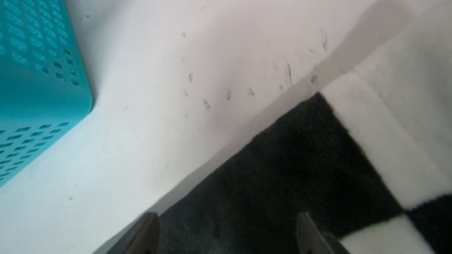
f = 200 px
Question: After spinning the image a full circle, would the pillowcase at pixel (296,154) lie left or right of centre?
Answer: right

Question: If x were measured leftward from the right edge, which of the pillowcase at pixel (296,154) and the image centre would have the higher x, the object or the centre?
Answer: the centre

